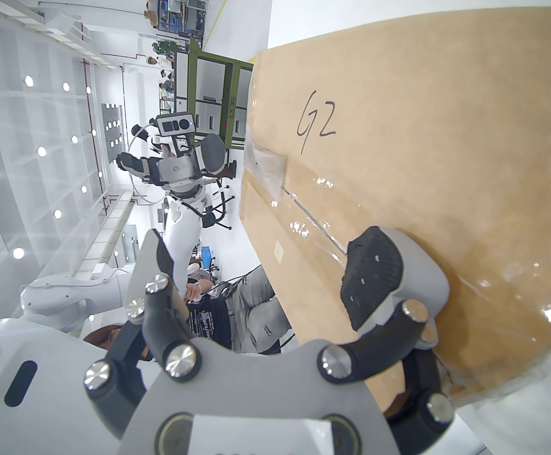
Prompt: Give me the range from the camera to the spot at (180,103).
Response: 1.737 metres

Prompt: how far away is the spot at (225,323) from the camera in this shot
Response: 1.036 metres

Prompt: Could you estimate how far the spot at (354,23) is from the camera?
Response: 0.284 metres

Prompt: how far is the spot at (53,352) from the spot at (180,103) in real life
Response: 1.925 metres

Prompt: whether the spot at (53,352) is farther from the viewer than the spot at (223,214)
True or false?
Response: False

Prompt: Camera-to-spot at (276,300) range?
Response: 0.963 metres

